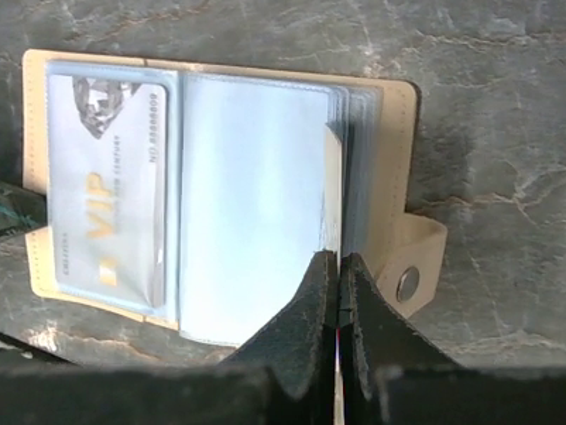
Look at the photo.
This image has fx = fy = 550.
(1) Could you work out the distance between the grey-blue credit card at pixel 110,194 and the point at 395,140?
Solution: 11.2 cm
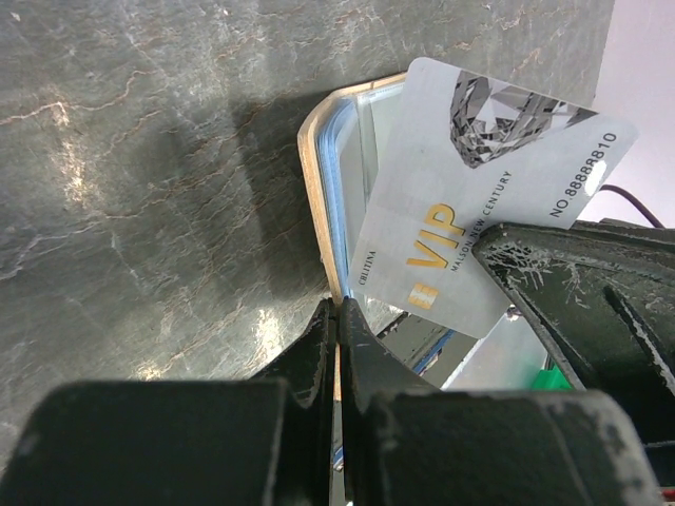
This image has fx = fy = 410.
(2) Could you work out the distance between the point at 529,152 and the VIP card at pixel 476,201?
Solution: 1.9 cm
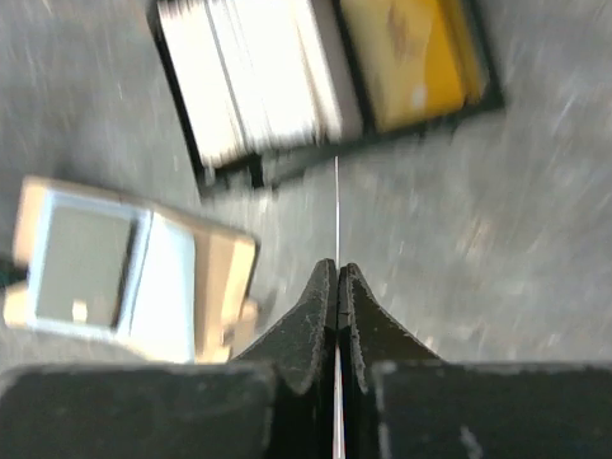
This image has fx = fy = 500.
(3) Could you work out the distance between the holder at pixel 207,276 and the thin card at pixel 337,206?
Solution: 10.4 cm
